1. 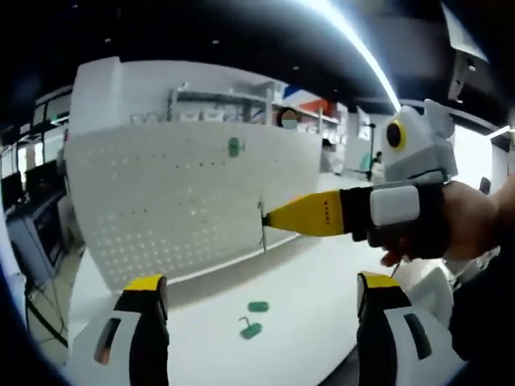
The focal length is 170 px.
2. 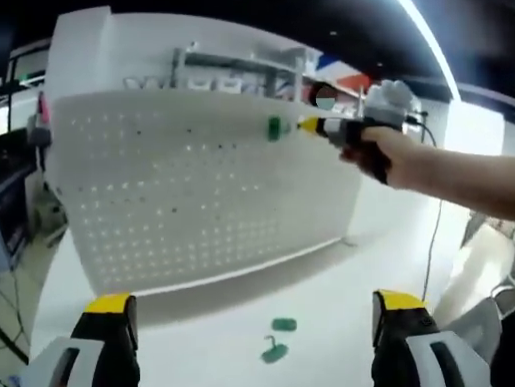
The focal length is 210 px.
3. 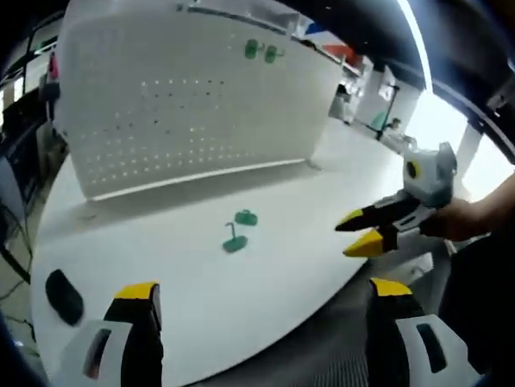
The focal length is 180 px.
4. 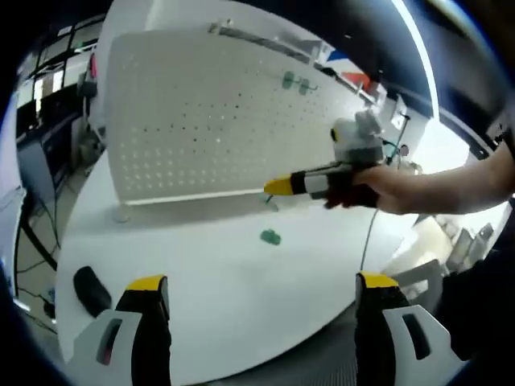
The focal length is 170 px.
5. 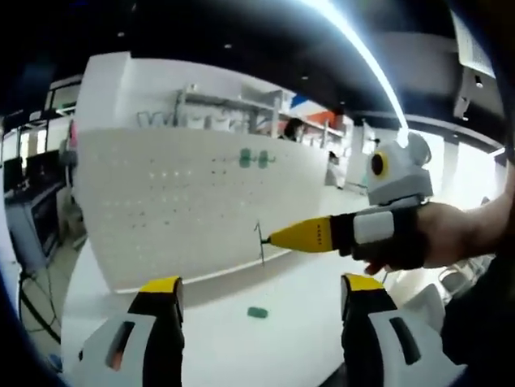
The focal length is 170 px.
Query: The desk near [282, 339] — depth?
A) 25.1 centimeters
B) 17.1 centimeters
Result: A
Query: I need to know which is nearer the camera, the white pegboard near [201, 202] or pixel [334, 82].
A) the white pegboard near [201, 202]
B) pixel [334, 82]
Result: A
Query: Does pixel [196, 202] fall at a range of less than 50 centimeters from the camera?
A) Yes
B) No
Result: A
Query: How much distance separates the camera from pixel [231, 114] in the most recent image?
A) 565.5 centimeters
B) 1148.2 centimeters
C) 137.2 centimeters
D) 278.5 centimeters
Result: D
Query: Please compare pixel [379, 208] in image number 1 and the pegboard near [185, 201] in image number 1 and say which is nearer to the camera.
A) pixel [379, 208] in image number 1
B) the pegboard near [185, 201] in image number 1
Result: A
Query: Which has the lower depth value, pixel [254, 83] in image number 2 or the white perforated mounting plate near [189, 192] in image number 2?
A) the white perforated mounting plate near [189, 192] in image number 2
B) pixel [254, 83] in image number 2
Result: A
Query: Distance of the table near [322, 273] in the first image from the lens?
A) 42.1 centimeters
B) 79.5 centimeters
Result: A
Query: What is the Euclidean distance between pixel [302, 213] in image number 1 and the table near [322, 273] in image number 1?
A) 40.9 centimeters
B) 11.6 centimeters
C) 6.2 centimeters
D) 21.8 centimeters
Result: A
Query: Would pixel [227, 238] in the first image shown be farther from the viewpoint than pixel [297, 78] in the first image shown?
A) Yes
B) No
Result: B
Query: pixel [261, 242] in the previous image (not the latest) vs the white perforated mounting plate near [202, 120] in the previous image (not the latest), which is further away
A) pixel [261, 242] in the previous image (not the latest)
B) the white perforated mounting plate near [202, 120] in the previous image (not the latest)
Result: A
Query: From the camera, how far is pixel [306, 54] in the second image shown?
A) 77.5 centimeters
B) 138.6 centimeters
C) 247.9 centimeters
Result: C
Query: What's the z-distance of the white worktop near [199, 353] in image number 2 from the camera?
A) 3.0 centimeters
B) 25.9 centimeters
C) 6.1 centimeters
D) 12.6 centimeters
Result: B
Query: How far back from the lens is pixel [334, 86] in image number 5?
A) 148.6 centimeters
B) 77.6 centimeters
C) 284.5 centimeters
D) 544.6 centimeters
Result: C
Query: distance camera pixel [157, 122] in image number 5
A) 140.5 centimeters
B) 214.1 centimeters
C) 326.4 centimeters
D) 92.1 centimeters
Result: B
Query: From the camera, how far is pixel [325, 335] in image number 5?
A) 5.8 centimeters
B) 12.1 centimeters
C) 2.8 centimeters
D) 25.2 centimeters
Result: D
